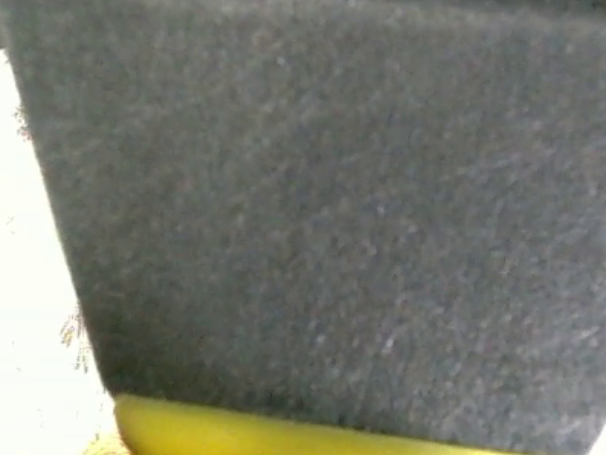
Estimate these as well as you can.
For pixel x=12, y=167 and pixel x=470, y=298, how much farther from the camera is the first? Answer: Roughly 276 millimetres.
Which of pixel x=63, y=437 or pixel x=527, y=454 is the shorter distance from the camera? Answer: Pixel x=527, y=454.
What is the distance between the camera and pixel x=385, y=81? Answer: 38 millimetres.
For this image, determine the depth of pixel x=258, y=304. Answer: That's 44 millimetres.
